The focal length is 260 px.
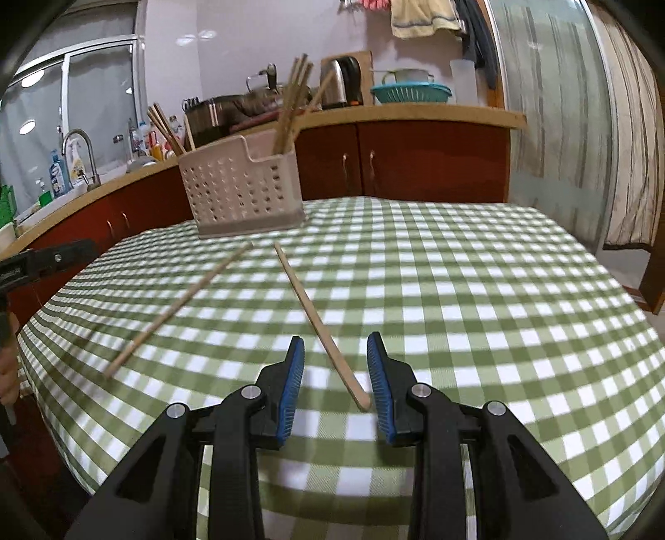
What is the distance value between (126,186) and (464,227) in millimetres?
983

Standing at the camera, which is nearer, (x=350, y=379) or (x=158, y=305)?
(x=350, y=379)

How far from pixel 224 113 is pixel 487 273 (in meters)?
1.16

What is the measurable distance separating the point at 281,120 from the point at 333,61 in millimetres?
651

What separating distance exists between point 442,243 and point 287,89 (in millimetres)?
260

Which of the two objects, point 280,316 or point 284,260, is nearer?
point 280,316

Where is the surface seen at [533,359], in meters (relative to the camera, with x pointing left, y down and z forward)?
(-0.126, 0.051, 0.119)

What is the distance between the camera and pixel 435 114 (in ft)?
1.42

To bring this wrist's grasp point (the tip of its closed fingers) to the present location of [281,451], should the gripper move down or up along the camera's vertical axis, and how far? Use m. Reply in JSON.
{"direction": "down", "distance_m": 0.046}

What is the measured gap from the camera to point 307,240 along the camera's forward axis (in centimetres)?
30.8

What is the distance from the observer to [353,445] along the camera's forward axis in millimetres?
101

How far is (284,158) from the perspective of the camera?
30.1cm

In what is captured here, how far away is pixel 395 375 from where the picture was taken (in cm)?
9.0

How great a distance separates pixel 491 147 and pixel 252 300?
0.57 metres

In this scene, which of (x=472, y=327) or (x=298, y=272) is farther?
(x=298, y=272)

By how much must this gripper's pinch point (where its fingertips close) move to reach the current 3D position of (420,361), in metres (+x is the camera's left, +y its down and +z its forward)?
(-0.050, 0.011, 0.010)

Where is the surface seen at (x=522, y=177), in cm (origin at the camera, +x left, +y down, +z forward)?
(-96.7, -52.6, 96.8)

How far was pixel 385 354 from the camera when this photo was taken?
104 millimetres

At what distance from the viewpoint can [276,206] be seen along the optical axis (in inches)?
13.19

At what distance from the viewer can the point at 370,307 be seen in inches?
7.39

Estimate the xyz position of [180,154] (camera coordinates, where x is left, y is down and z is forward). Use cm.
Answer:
(24.1, -19.7, 30.9)

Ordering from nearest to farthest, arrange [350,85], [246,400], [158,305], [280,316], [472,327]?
1. [246,400]
2. [472,327]
3. [280,316]
4. [158,305]
5. [350,85]

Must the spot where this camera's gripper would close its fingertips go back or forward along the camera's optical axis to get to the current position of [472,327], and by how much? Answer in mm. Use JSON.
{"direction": "forward", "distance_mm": 25}

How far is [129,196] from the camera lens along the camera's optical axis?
2.097 feet

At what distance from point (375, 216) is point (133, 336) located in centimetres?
33.5

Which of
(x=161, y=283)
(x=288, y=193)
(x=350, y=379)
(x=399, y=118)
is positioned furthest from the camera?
(x=399, y=118)

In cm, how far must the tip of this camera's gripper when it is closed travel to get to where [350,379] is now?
1.8
